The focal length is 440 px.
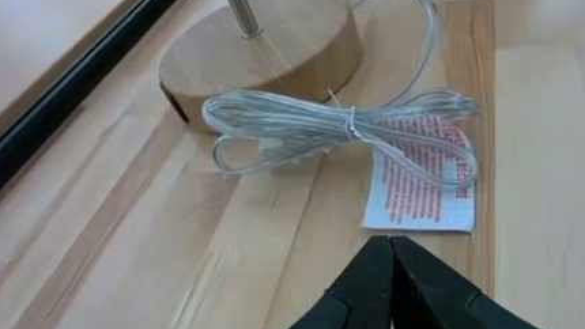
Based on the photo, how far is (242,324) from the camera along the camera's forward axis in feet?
0.620

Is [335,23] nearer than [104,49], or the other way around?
[335,23]

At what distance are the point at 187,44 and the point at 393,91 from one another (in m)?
0.154

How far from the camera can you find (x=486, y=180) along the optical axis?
19.6 cm

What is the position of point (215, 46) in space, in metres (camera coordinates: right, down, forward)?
(-0.051, -0.079, 0.308)

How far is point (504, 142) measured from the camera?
208 mm

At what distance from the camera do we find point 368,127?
0.210 m

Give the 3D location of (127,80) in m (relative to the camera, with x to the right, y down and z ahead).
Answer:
(-0.139, -0.071, 0.397)

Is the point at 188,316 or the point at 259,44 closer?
the point at 188,316

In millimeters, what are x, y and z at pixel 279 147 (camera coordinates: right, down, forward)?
(-6, -9, 239)

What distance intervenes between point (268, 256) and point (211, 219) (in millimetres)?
46

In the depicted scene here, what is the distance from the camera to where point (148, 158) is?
301 mm

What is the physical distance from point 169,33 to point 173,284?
29.5cm

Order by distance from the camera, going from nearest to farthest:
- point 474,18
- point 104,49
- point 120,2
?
point 474,18 < point 104,49 < point 120,2

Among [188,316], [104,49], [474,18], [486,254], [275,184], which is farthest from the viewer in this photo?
[104,49]

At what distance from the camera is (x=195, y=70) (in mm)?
292

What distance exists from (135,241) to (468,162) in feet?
0.587

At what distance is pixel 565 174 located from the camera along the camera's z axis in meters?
0.183

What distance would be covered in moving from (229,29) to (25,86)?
9.16 inches

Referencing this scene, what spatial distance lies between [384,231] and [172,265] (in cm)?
10.7

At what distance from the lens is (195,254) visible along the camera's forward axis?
226mm

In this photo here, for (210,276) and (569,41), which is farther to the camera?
(569,41)

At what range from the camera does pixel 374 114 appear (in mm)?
212
